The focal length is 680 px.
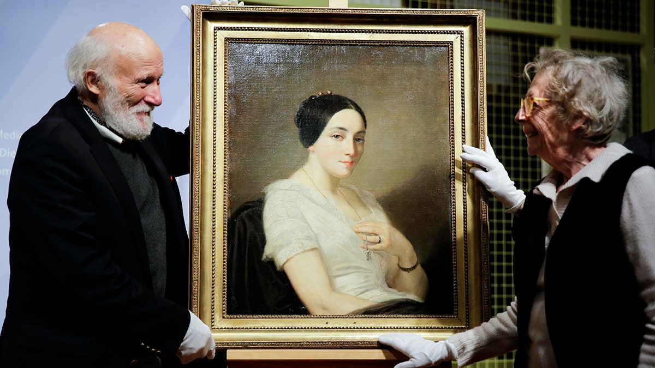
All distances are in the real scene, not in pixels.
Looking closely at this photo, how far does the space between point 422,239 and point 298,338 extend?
518 mm

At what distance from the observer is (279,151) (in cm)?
225

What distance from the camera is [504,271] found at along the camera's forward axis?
3967 millimetres

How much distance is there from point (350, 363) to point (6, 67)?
6.85ft

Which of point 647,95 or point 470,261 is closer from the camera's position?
point 470,261

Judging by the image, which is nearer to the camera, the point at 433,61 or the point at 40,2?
the point at 433,61

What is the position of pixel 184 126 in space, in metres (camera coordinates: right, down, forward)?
(-0.69, -0.28, 3.29)

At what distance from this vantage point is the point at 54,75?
313 cm

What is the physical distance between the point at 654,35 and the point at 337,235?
303 cm

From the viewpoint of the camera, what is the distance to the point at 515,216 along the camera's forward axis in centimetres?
250

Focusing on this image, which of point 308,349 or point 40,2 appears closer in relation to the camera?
point 308,349

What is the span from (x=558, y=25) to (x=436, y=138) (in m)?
2.22

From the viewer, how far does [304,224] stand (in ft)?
7.33

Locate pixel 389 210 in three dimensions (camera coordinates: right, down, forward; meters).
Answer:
(0.21, 0.09, 2.26)

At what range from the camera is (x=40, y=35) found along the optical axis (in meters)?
3.14

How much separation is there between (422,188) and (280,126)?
0.52 meters

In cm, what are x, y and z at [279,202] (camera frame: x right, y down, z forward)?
(-16, 6, 223)

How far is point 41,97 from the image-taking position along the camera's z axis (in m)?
3.12

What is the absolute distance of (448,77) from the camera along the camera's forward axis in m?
2.30

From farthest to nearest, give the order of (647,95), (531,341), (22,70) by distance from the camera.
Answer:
(647,95) → (22,70) → (531,341)

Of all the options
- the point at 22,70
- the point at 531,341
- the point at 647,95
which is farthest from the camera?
the point at 647,95

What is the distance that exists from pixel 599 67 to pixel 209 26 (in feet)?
4.03

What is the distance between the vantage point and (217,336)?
7.06 feet
